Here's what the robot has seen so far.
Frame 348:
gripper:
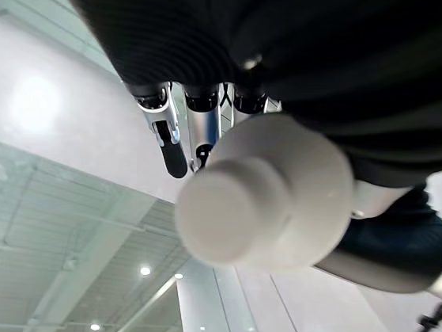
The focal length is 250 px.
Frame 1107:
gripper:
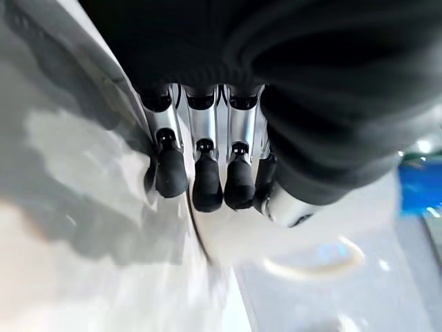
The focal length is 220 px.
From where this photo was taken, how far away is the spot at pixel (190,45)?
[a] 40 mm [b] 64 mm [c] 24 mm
[b]

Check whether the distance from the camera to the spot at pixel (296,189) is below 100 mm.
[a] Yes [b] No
[a]

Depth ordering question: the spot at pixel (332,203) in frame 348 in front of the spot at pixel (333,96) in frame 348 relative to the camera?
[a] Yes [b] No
[b]

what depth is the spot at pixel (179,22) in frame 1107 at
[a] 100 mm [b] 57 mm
[b]

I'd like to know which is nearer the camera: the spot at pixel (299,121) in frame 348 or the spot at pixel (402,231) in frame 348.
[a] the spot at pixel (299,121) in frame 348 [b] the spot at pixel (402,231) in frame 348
[a]

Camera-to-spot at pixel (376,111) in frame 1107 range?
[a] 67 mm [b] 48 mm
[b]

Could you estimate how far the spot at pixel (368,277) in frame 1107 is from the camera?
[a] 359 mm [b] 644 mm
[a]

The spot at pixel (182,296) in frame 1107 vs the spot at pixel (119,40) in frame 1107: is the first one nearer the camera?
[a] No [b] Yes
[a]

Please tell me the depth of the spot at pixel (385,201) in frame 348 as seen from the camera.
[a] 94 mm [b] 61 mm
[a]

